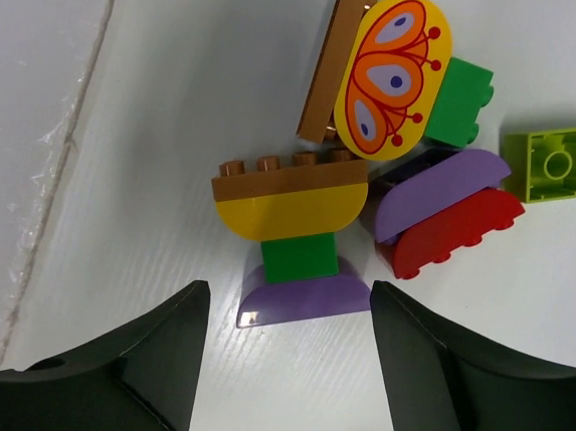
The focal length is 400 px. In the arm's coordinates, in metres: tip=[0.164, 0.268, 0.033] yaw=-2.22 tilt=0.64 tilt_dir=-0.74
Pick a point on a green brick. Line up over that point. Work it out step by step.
Green brick: pixel (301, 257)
Where the gripper would land: (285, 275)
Offset right in the image ≈ 0.007 m
Offset up in the image ≈ 0.008 m
Image right, in the arm's axes = (cos(yaw), sin(yaw)) = (cos(-2.22), sin(-2.22)) = (-0.605, -0.797)
Image up, in the arm's axes = (-sin(yaw), cos(yaw)) = (0.797, -0.605)
Move = offset right × image right + offset up × image up = 0.007 × (-0.605, -0.797) + 0.008 × (0.797, -0.605) = (0.002, -0.010) m
New position = tip + move = (0.164, 0.268) + (0.002, -0.010) = (0.166, 0.258) m
Length of the move = √(0.002² + (-0.010)²) = 0.010 m
Lined up already (within 0.02 m)? 0.010 < 0.02, so yes
